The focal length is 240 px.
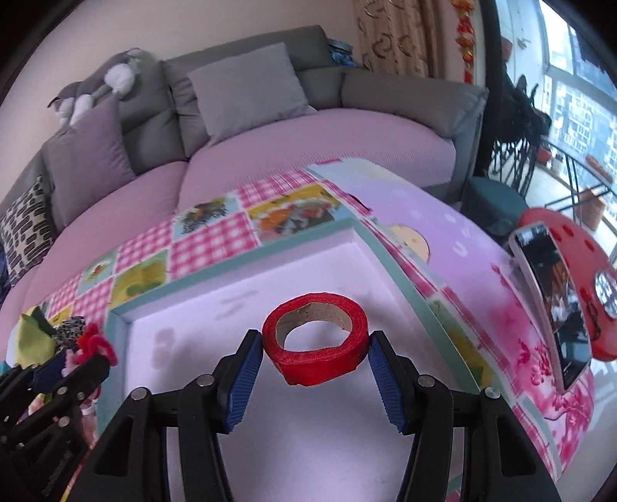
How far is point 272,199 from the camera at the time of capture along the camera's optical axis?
0.334 metres

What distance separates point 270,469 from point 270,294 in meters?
0.147

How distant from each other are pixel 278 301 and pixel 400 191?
0.775ft

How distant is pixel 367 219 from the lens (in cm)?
26.2

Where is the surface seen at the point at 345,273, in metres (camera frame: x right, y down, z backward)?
(0.030, 0.001, -0.213)

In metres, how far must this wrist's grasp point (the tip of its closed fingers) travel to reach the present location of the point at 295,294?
0.081

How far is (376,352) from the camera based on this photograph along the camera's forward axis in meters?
0.101

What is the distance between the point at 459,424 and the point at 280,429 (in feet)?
0.391

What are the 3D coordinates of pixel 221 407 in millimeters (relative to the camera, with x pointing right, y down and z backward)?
(-29, 43, -63)

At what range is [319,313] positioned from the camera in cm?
13.5

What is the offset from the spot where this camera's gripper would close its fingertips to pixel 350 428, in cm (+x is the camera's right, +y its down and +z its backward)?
(2.3, 6.6, -0.1)

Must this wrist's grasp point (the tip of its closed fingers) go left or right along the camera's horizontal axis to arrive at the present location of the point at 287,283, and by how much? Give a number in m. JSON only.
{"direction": "left", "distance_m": 0.024}

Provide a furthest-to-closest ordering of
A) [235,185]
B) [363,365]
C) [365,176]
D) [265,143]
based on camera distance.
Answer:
[265,143] → [235,185] → [365,176] → [363,365]

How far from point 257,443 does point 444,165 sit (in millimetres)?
781

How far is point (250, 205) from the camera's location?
333 millimetres

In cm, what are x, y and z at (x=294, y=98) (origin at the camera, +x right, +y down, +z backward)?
(-6.6, -62.2, -67.8)

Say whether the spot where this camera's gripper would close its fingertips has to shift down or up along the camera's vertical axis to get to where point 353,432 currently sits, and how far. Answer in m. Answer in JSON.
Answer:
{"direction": "down", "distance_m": 0.068}

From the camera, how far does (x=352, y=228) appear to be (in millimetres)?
226

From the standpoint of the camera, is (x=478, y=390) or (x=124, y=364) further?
(x=124, y=364)

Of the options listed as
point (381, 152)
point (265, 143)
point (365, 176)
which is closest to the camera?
point (365, 176)

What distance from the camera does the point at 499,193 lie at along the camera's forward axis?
0.620 m

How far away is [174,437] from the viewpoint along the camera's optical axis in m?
0.124

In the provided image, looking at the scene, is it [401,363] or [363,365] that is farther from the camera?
[363,365]

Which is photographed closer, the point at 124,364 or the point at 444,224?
the point at 124,364

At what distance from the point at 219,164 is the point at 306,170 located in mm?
282

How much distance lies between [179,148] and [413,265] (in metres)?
0.960

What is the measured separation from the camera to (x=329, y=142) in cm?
51.3
